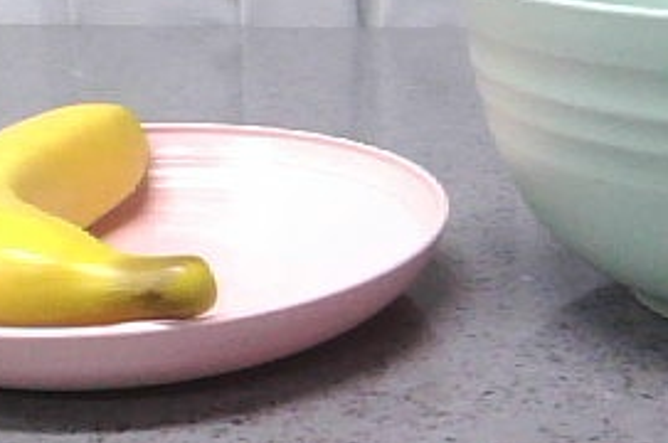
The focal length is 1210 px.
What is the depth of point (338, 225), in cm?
42.4
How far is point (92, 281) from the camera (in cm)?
28.1
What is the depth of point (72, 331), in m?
0.279
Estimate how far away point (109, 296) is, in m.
0.280
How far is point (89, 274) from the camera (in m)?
0.281
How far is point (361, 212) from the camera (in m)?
0.423
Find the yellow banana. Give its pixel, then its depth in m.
(1, 232), 0.285 m
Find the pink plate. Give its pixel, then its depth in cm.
(306, 227), 42.9 cm
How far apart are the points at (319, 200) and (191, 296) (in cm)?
16.5
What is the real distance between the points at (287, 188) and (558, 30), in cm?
17.8
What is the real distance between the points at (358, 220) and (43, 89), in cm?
52.0
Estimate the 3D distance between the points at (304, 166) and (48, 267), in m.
0.180
